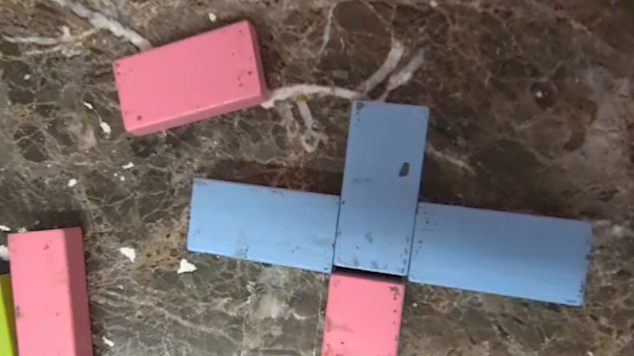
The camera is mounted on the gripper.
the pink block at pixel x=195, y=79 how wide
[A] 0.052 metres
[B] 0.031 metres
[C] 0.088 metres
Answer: [B] 0.031 metres
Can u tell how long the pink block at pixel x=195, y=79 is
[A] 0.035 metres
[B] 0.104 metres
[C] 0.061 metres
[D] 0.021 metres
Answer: [C] 0.061 metres
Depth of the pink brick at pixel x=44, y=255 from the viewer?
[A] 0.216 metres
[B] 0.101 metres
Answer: [A] 0.216 metres
